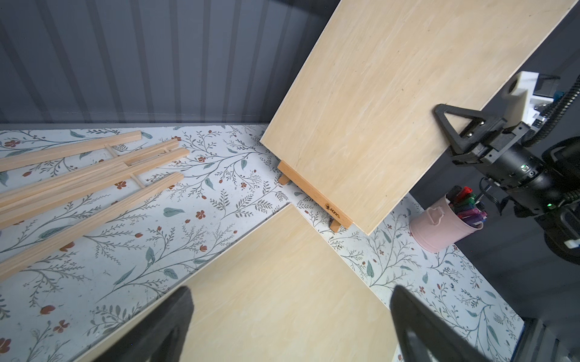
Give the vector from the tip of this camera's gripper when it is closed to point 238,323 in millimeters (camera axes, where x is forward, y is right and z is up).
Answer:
(189, -72, -137)

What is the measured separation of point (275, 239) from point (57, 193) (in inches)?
13.16

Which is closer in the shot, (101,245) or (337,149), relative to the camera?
(101,245)

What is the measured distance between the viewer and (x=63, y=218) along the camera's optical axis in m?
0.29

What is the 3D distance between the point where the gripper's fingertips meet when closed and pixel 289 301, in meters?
0.26

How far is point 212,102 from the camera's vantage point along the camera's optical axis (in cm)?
51.6

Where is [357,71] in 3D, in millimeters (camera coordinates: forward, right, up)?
(383, 127, 193)

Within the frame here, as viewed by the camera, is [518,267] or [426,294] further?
[518,267]

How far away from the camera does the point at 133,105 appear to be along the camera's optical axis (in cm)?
44.2

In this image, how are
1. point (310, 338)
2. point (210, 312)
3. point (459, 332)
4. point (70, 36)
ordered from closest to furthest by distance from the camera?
1. point (210, 312)
2. point (310, 338)
3. point (70, 36)
4. point (459, 332)

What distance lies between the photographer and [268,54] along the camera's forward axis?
49.0 cm

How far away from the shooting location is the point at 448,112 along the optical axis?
320mm

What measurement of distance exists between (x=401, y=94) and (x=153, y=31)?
17.92 inches

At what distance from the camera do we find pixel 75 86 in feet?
1.23

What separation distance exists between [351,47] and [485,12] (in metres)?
0.19

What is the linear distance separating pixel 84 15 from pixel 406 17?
0.52 metres

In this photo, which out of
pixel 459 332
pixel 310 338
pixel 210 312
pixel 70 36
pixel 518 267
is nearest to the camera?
pixel 210 312

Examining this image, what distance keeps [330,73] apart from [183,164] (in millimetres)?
346

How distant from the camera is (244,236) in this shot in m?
0.37

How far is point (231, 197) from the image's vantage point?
41.0cm

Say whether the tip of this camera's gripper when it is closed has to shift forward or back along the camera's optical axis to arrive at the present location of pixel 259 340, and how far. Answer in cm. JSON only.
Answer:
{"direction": "forward", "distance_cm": 18.5}

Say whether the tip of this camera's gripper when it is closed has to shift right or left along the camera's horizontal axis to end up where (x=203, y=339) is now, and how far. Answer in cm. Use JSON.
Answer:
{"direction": "left", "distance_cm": 11.2}

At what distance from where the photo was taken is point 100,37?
1.129 ft

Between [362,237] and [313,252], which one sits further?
[362,237]

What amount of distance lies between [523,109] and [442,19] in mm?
175

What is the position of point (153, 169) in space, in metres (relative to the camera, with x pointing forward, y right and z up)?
(0.388, -0.262, 0.019)

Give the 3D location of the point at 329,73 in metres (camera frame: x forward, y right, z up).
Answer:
(0.406, 0.080, 0.201)
